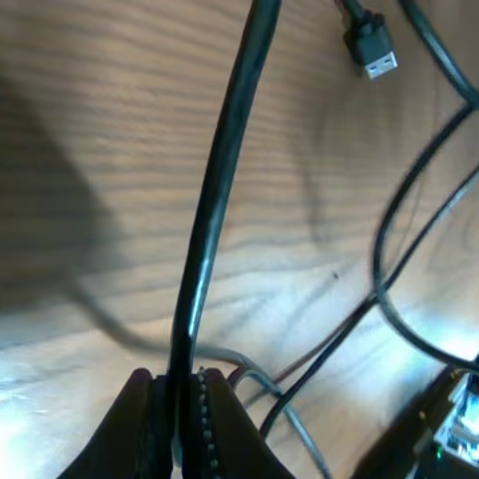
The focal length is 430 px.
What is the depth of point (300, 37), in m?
0.156
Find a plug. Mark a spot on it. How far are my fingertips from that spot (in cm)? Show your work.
Where the fingertips would meet: pixel (175, 392), depth ≈ 9.5 cm
Plug: pixel (367, 40), depth ≈ 18.0 cm
Forward = object depth - fingertip depth = 18.0 - 9.5 = 8.5 cm
Right of the fingertips ≈ 8.0 cm
Down from the fingertips ≈ -11.7 cm
Straight-line distance = sqrt(forward^2 + right^2 + down^2) = sqrt(8.5^2 + 8.0^2 + (-11.7)^2) = 16.5 cm
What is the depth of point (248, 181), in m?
0.155
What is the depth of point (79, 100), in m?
0.100
